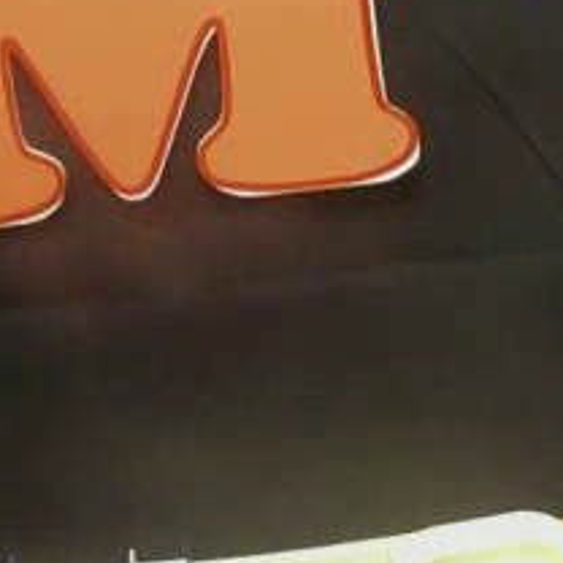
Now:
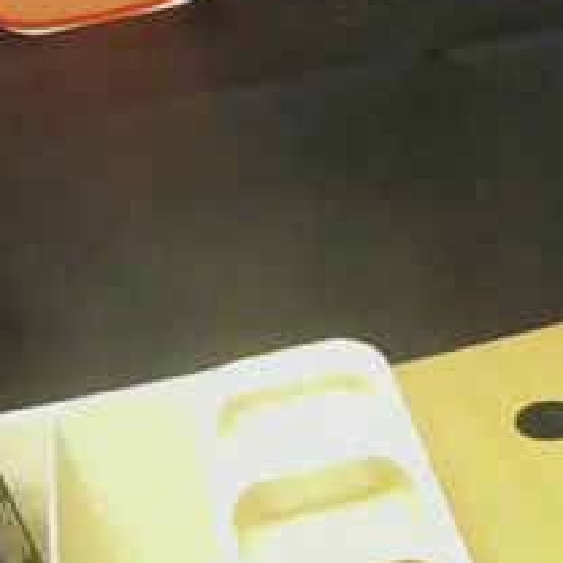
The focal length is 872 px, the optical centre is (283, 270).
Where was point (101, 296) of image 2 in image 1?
[258, 447]
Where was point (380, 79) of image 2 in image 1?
[553, 260]
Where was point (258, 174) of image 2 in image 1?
[429, 343]
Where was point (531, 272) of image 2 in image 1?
out of view
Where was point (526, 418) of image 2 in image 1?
out of view
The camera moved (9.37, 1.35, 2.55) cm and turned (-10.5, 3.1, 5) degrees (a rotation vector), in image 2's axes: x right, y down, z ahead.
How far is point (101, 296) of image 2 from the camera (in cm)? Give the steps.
In image 1: (258, 447)
Lens distortion: too large to triangulate
Estimated depth ≈ 67.2 cm
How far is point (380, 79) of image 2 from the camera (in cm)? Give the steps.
In image 1: (553, 260)
Lens distortion: too large to triangulate
Estimated depth ≈ 60.8 cm
